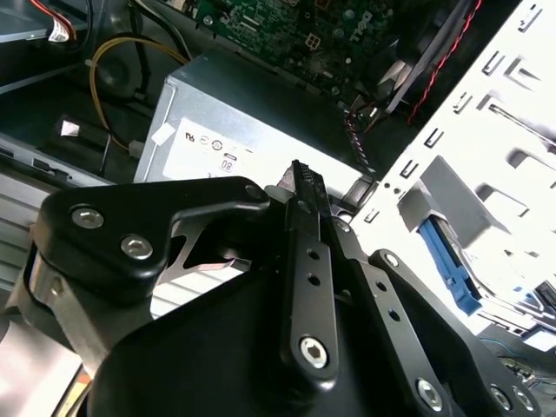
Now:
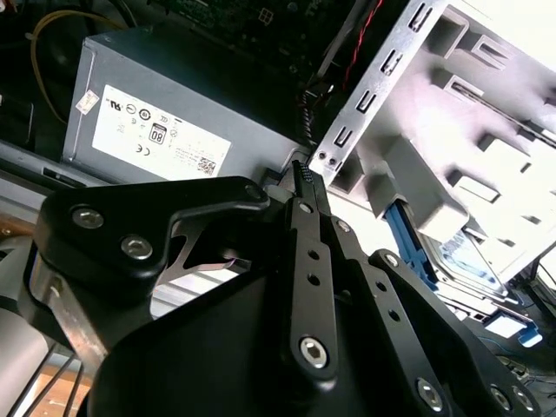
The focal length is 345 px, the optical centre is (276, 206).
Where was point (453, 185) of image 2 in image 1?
[483, 200]
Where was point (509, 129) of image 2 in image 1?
[541, 147]
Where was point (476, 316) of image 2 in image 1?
[515, 331]
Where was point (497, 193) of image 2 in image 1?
[526, 207]
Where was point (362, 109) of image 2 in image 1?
[429, 145]
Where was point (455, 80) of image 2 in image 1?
[493, 102]
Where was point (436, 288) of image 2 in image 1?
[480, 305]
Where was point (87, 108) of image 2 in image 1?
[162, 139]
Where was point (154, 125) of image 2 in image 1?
[225, 155]
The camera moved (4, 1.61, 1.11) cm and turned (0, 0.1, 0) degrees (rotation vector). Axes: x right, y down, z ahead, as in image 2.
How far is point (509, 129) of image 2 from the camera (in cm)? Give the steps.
In image 1: (541, 147)
Lens distortion: small
With the camera's turn undone = (541, 147) rotated by (0, -0.1, 0) degrees = (540, 147)
Parallax in x = 540 - 509 = 31 px
Pixels from centre = 540 - 276 = 264 px
Depth = (focal length * move right - pixels from centre * move ahead) / parallax = (345 * 4 - 264 * 1.11) / 31 = (1380 - 293.04) / 31 = 1086.96 / 31 = 35.1 cm
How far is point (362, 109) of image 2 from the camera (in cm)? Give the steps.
In image 1: (429, 145)
Lens distortion: small
With the camera's turn undone = (429, 145) rotated by (0, -0.1, 0) degrees = (428, 145)
Parallax in x = 428 - 362 = 66 px
Pixels from centre = 428 - 276 = 152 px
Depth = (focal length * move right - pixels from centre * move ahead) / parallax = (345 * 4 - 152 * 1.11) / 66 = (1380 - 168.72) / 66 = 1211.28 / 66 = 18.4 cm
